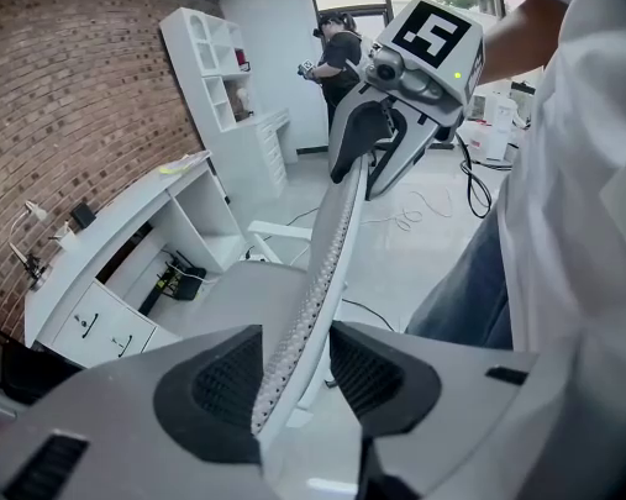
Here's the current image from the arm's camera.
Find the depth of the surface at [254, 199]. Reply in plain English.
Roughly 1.81 metres from the viewpoint.
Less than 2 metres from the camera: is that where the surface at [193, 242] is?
Yes.
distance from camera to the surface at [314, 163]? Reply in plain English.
2.22 metres from the camera.
